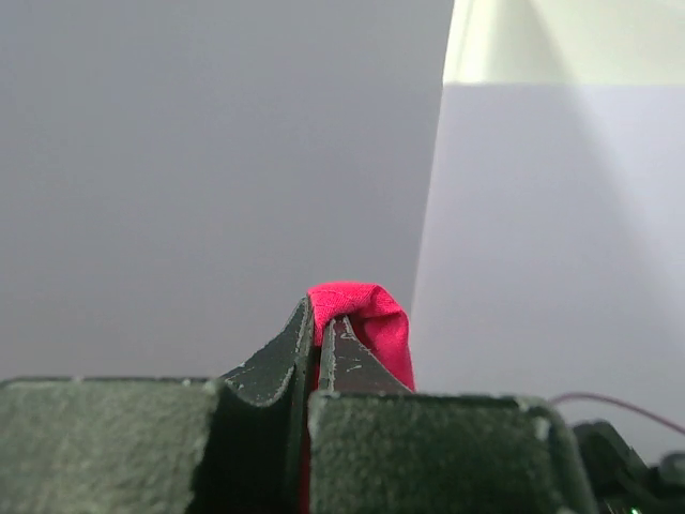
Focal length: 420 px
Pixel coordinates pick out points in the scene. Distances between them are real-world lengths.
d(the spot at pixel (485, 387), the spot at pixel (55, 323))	821 millimetres
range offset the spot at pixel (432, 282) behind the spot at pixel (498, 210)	131 millimetres
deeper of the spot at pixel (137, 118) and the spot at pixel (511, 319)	The spot at pixel (511, 319)
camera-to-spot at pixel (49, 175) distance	492 millimetres
